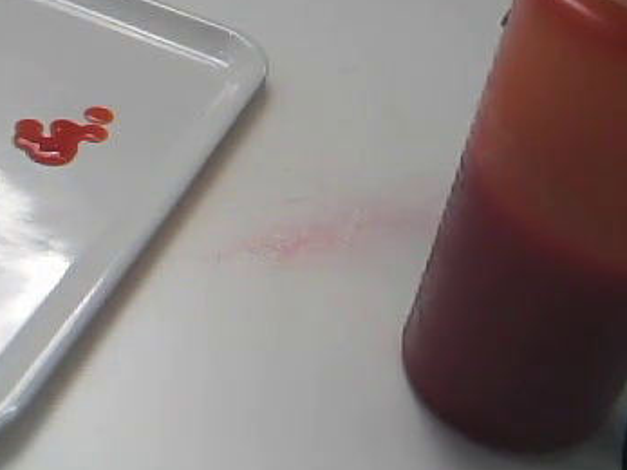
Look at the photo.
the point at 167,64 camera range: 40.9 cm
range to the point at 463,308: 25.4 cm
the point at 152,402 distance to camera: 27.4 cm
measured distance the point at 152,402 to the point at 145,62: 18.8 cm
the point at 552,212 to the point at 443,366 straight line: 7.7 cm
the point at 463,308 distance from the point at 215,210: 12.5 cm
